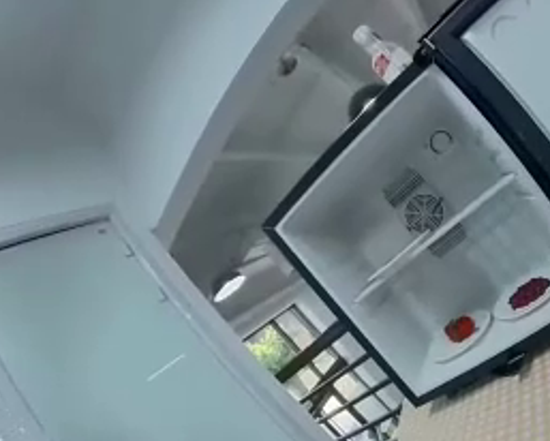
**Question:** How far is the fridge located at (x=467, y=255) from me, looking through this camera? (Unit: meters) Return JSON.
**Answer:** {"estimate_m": 0.61}

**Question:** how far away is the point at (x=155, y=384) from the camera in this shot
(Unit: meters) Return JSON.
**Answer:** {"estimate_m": 1.47}

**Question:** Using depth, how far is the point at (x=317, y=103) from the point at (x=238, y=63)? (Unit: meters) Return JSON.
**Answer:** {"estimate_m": 2.46}

